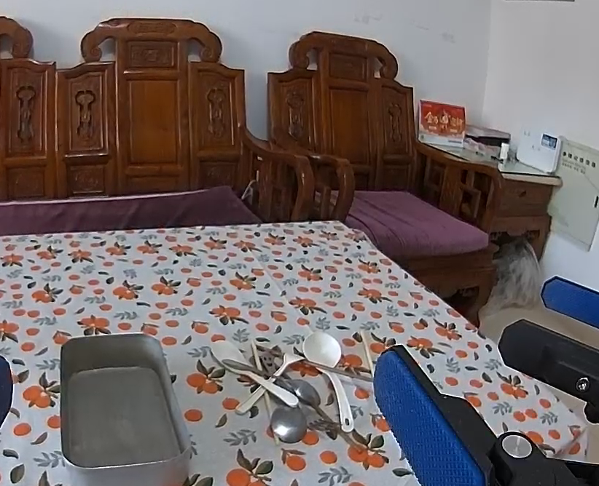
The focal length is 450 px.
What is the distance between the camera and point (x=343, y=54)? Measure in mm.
1779
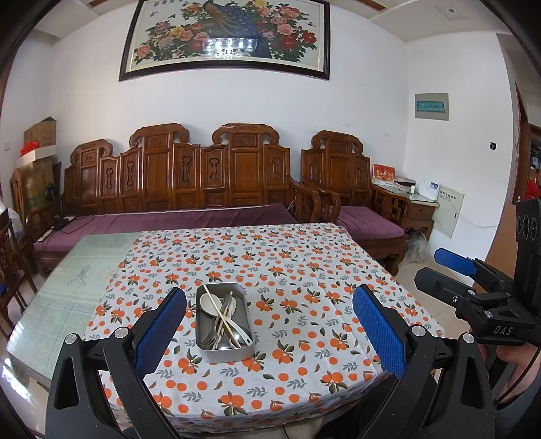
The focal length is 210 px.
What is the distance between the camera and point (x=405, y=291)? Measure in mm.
587
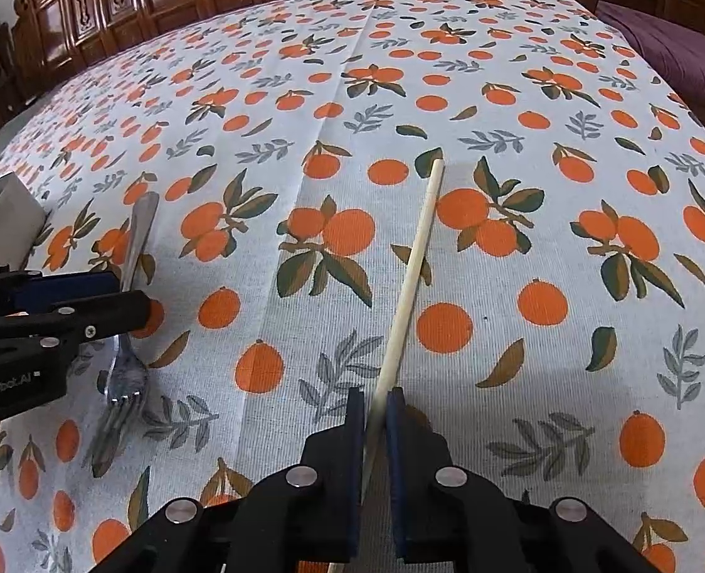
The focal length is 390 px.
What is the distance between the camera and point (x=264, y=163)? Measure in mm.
221
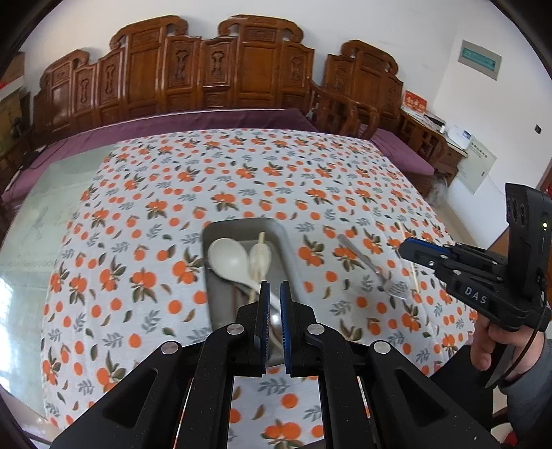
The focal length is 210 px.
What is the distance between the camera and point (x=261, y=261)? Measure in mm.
317
